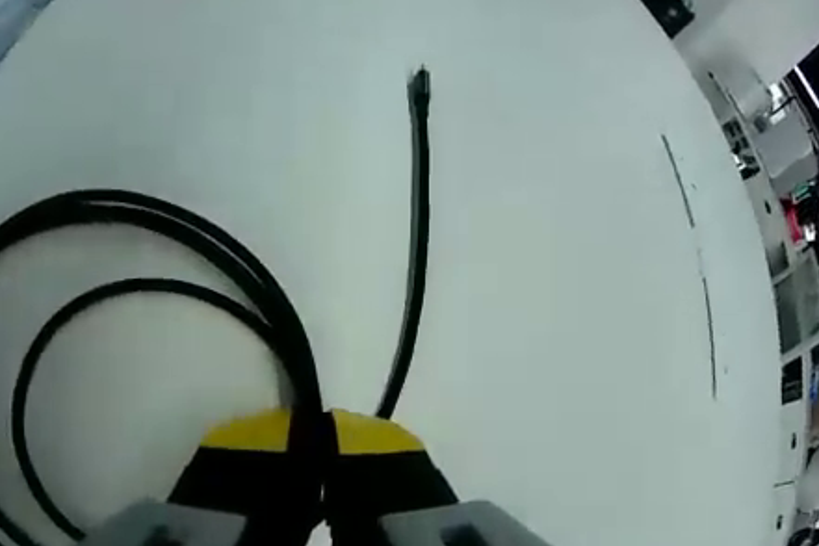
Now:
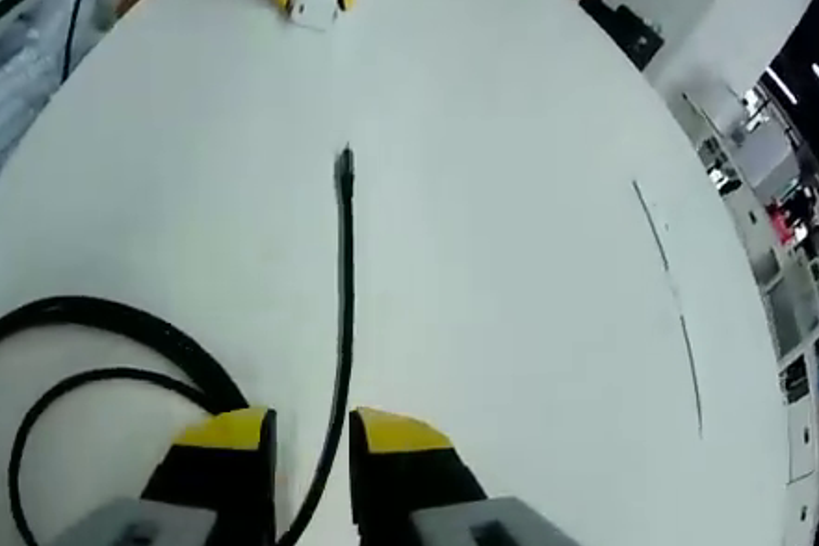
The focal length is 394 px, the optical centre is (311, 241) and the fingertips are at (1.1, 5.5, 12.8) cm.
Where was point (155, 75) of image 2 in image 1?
out of view
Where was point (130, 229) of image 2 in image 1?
[145, 127]
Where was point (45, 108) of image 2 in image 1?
[52, 3]
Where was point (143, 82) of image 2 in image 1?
out of view
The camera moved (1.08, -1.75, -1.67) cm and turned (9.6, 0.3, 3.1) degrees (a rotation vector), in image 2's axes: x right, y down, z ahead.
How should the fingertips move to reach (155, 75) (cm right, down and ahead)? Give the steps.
In image 1: out of view, so can't triangulate
Depth by eye ≈ 24.5 cm
Right of the camera ≈ -11.1 cm
Down from the camera ≈ -11.8 cm
From the fingertips = (right, down, depth) − fingertips = (-11.1, -11.8, 24.5) − (1.1, 5.5, 12.8) = (-12.2, -17.3, 11.7) cm
Would closing now pinch that exact spot? no
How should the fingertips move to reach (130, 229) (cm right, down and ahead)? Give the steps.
In image 1: (145, 127)
Lens distortion: too large to triangulate
Depth by eye ≈ 18.2 cm
Right of the camera ≈ -9.0 cm
Down from the camera ≈ -0.6 cm
From the fingertips = (right, down, depth) − fingertips = (-9.0, -0.6, 18.2) − (1.1, 5.5, 12.8) = (-10.1, -6.1, 5.4) cm
Would closing now pinch that exact spot? no
